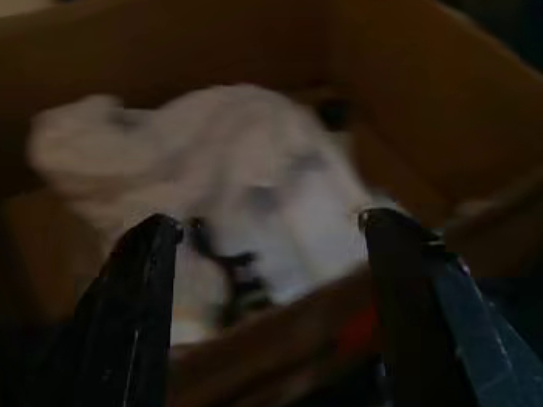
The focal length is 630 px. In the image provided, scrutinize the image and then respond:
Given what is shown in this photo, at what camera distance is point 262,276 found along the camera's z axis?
1.523ft

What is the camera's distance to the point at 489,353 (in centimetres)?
7.6

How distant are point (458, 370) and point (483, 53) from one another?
18.59 inches

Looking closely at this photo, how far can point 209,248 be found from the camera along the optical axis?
463 mm

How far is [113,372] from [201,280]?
0.388 meters

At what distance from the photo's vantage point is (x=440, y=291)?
8.3 centimetres

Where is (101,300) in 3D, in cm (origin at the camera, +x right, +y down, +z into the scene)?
(-2.2, 1.3, 8.2)

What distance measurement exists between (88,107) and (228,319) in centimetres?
18.7

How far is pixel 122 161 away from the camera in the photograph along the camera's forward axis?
0.443 m

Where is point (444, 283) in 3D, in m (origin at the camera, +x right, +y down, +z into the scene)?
(0.022, 0.010, 0.085)

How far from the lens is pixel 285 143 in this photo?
49.8 centimetres

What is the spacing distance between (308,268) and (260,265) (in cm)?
3.6

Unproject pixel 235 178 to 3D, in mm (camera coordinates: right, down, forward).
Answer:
(-27, -19, 480)

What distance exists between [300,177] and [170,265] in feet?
1.364

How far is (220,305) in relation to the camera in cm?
45.5

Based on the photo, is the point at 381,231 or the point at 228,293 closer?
the point at 381,231

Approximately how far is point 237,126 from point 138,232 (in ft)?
1.243

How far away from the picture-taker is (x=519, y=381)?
0.241 feet

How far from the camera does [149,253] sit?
93 millimetres
